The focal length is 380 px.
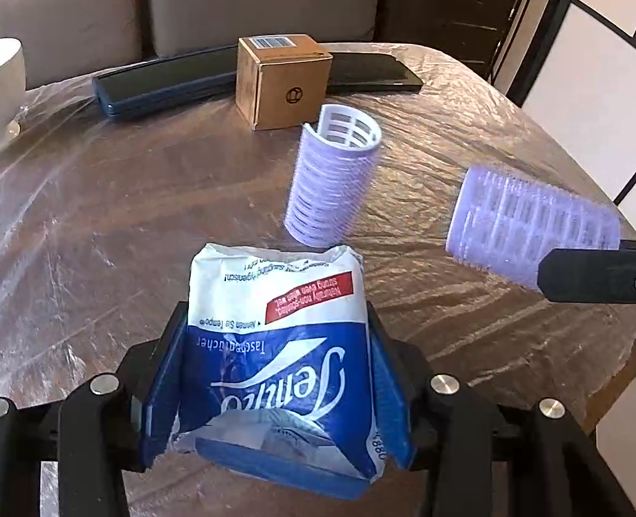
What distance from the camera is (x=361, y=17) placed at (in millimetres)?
1303

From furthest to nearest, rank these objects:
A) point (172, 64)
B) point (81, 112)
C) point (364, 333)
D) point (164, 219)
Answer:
point (172, 64) → point (81, 112) → point (164, 219) → point (364, 333)

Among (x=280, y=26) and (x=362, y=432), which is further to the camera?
(x=280, y=26)

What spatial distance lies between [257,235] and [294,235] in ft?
0.064

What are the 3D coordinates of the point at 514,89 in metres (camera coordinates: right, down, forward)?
(0.628, -0.499, 0.986)

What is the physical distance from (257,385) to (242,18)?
1.325 metres

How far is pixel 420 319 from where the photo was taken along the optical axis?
0.190 metres

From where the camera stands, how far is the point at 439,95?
34.6cm

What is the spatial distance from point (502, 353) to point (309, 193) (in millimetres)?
135

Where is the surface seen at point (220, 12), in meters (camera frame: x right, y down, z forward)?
(-0.303, -0.809, 1.034)

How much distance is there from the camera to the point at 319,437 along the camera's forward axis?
8.4 centimetres

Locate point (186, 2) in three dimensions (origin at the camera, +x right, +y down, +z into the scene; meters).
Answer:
(-0.399, -0.811, 0.955)

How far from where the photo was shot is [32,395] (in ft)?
0.405

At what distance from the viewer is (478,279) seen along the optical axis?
21.3cm

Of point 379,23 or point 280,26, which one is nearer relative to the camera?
point 280,26

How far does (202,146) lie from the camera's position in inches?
9.26

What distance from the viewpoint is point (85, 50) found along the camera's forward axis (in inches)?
34.62

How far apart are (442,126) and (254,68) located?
0.175 meters

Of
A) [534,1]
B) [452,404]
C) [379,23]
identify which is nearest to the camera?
[452,404]

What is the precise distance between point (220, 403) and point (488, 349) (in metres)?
0.152

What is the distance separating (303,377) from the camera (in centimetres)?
9.1

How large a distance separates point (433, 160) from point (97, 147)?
24.3 centimetres

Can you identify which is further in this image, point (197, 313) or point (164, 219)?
point (164, 219)
